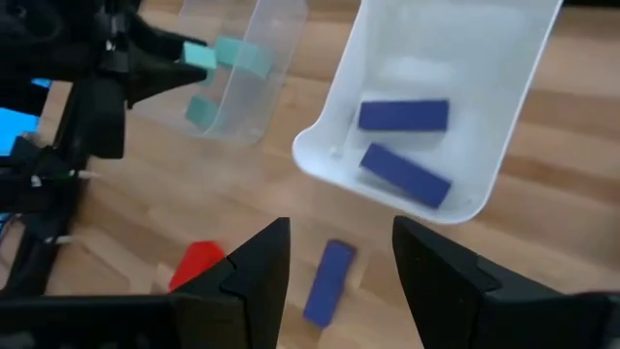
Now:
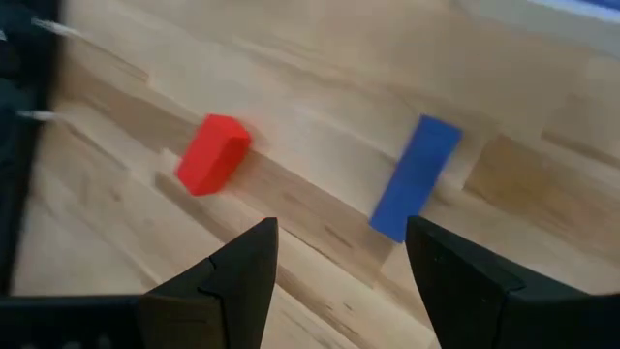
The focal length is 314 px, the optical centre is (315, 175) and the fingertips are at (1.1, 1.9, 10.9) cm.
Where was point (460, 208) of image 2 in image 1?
[359, 300]
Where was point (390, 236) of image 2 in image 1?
[318, 322]
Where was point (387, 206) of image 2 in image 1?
[311, 301]
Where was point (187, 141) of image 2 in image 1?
[178, 257]
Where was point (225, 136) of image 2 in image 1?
[207, 254]
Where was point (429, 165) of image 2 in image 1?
[335, 272]
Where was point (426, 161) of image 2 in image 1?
[333, 270]
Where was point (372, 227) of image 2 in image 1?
[305, 317]
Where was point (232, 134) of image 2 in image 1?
[213, 253]
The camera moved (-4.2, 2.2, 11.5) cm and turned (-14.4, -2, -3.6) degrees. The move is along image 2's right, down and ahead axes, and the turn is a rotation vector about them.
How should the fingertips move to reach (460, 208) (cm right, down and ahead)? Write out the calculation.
In image 1: (359, 300)
Lens distortion: small
Corrected for the turn = (359, 300) rotated by (14.4, 2, 3.6) degrees = (362, 218)
Shift in x = 362 - 460 = -98 px
Pixels from centre = 362 - 315 = 47 px
Depth = (focal length * move right - pixels from centre * move ahead) / shift = (314 * (-4.2) - 47 * 11.5) / (-98) = (-1318.8 - 540.5) / (-98) = -1859.3 / (-98) = 19.0 cm
Right of the camera = (x - centre x) * depth / focal length = (460 - 315) * 19.0 / 314 = 8.8 cm
Down from the camera = (y - centre y) * depth / focal length = (208 - 175) * 19.0 / 314 = 2.0 cm
Offset = (right, down, depth) - fingertips = (8.8, 2.0, 19.0) - (1.1, 1.9, 10.9) = (7.7, 0.1, 8.1) cm
Between the fingers? no
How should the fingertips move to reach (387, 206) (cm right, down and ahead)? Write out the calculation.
In image 1: (311, 301)
Lens distortion: small
Corrected for the turn = (311, 301) rotated by (14.4, 2, 3.6) degrees = (317, 216)
Shift in x = 317 - 387 = -70 px
Pixels from centre = 317 - 315 = 2 px
Depth = (focal length * move right - pixels from centre * move ahead) / shift = (314 * (-4.2) - 2 * 11.5) / (-70) = (-1318.8 - 23) / (-70) = -1341.8 / (-70) = 19.2 cm
Right of the camera = (x - centre x) * depth / focal length = (387 - 315) * 19.2 / 314 = 4.4 cm
Down from the camera = (y - centre y) * depth / focal length = (206 - 175) * 19.2 / 314 = 1.9 cm
Offset = (right, down, depth) - fingertips = (4.4, 1.9, 19.2) - (1.1, 1.9, 10.9) = (3.3, 0.0, 8.3) cm
Between the fingers? no
